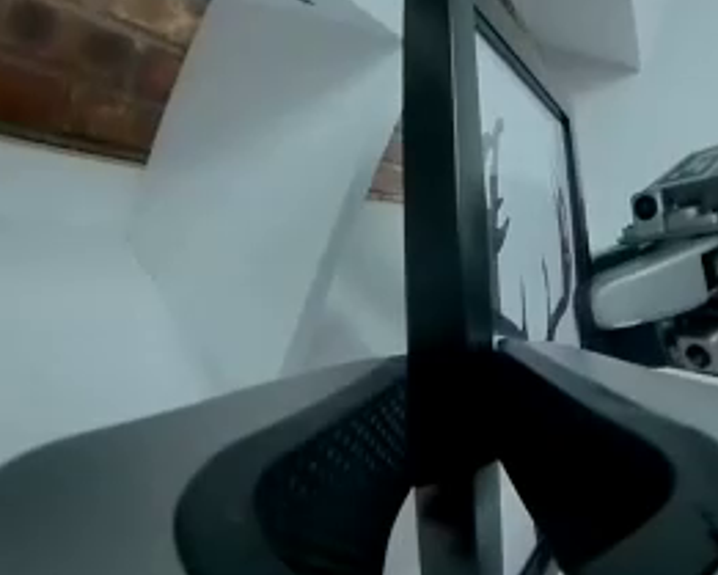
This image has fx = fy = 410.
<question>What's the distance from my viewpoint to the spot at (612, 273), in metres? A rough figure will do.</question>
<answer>Somewhere near 0.18 metres.</answer>
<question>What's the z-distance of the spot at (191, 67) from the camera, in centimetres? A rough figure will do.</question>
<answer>The spot at (191, 67) sits about 30 centimetres away.</answer>
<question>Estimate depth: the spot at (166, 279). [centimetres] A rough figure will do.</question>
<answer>Its depth is about 32 centimetres.</answer>
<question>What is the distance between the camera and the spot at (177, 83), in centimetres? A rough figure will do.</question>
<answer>32 centimetres or so.</answer>
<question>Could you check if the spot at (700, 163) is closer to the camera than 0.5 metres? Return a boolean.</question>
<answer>true</answer>
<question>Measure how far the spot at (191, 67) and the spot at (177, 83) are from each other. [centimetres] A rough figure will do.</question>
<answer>~2 centimetres</answer>
